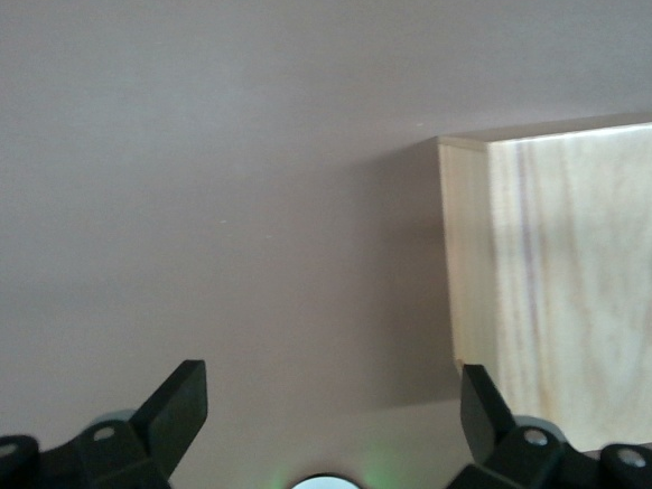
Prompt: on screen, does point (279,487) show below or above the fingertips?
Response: Below.

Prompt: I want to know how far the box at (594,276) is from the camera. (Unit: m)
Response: 0.420 m.

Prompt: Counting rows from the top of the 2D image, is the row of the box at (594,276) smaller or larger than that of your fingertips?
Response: Smaller.

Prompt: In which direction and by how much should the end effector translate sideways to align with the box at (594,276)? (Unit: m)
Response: Right: 0.236 m.

